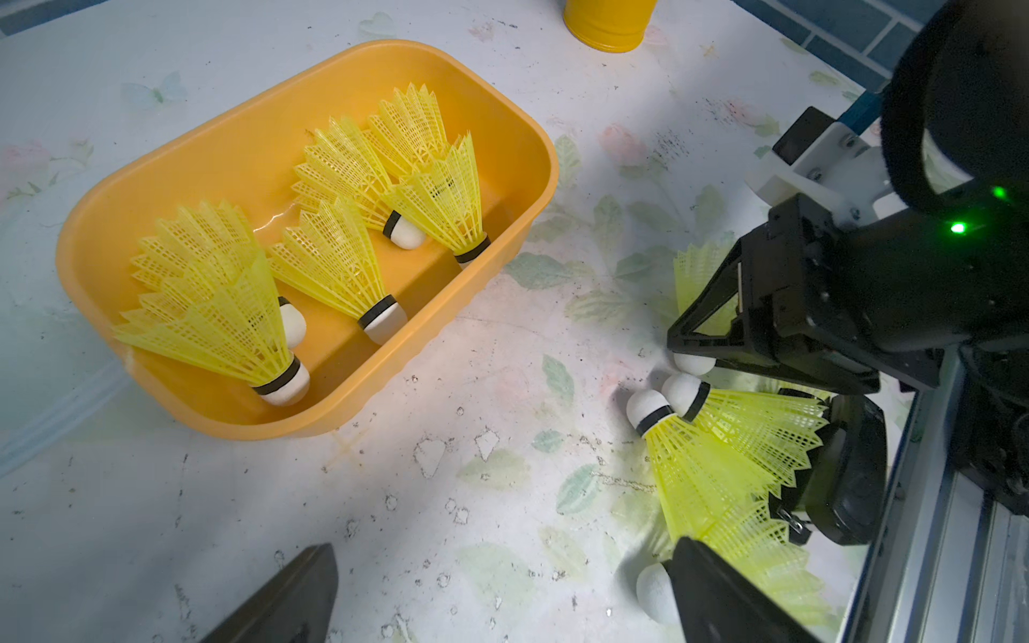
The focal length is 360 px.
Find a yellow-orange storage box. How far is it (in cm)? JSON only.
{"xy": [312, 424], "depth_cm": 15.8}
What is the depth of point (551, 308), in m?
0.260
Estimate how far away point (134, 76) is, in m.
0.286
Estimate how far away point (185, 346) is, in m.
0.164
